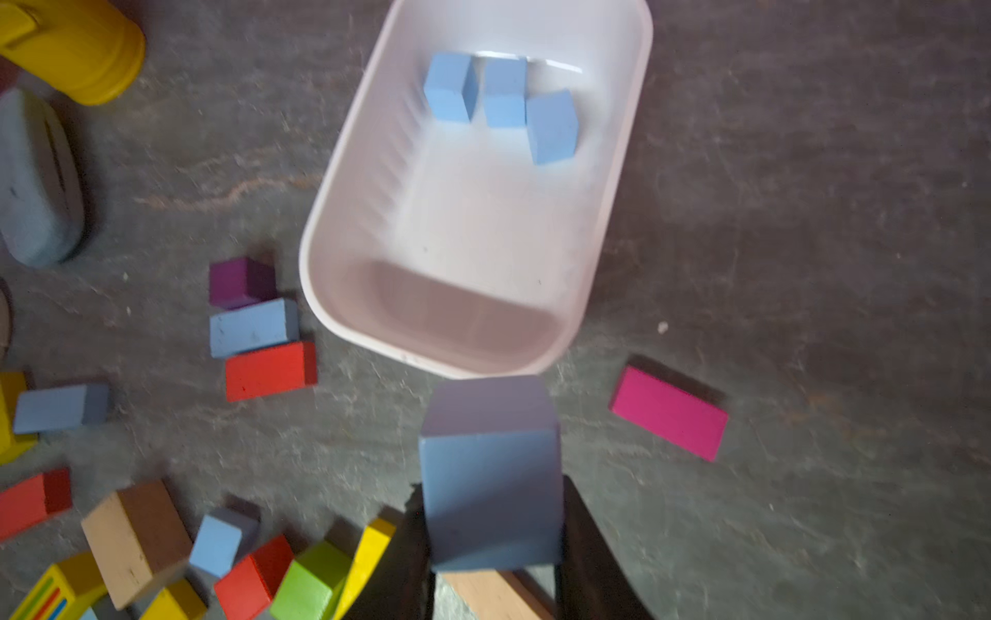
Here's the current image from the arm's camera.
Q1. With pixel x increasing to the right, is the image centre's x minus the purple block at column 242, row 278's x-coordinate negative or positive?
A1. Positive

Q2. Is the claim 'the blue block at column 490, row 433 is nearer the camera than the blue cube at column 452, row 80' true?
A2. Yes

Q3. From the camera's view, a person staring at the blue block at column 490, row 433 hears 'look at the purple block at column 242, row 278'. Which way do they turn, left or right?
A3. Left

